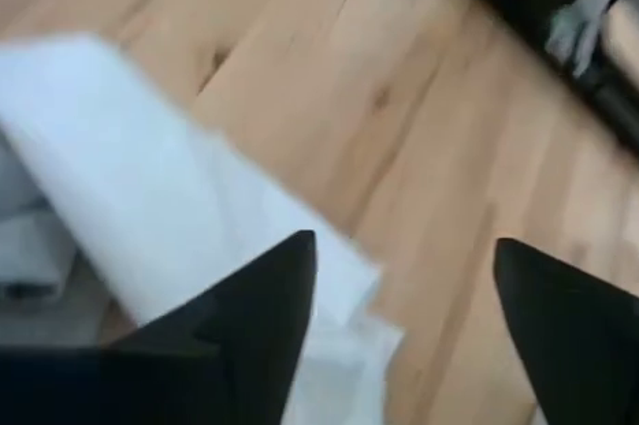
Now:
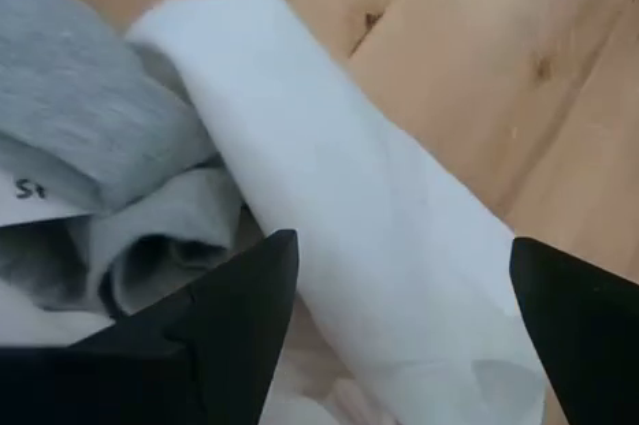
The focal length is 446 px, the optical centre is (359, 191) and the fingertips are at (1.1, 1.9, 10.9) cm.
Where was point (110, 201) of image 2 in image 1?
out of view
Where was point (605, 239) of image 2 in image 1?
[446, 242]
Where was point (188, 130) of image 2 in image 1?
[3, 173]
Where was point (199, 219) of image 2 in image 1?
[24, 260]
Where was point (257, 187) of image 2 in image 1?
[84, 226]
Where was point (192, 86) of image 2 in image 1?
[10, 134]
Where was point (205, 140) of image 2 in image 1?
[27, 183]
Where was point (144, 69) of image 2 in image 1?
out of view
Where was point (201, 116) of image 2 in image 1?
[21, 161]
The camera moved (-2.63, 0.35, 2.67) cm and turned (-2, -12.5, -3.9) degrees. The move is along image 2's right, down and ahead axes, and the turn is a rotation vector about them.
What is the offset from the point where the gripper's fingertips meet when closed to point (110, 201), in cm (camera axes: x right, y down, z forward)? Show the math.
In image 1: out of view, so can't triangulate
Depth ≈ 13.7 cm
Right of the camera = (x − centre x) × depth / focal length = (110 − 359) × 13.7 / 446 = -7.6 cm
Down from the camera = (y − centre y) × depth / focal length = (201 − 191) × 13.7 / 446 = 0.3 cm
From the fingertips = (right, down, depth) − fingertips = (-7.6, 0.3, 13.7) − (1.1, 1.9, 10.9) = (-8.7, -1.6, 2.8) cm
Between the fingers? no
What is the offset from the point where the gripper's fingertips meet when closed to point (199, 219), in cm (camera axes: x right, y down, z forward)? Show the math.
In image 1: (24, 260)
Lens distortion: small
Corrected for the turn = (24, 260) rotated by (2, 12.5, 3.9) degrees = (155, 220)
Disparity in x = 155 − 199 = -44 px
Pixels from centre = 155 − 359 = -204 px
Depth = (focal length × move right − pixels from centre × move ahead) / disparity = (446 × (-2.63) − (-204) × 2.67) / (-44) = (-1172.98 − (-544.68)) / (-44) = -628.3 / (-44) = 14.3 cm
Right of the camera = (x − centre x) × depth / focal length = (199 − 359) × 14.3 / 446 = -5.1 cm
Down from the camera = (y − centre y) × depth / focal length = (219 − 191) × 14.3 / 446 = 0.9 cm
From the fingertips = (right, down, depth) − fingertips = (-5.1, 0.9, 14.3) − (1.1, 1.9, 10.9) = (-6.2, -1.0, 3.4) cm
Between the fingers? no
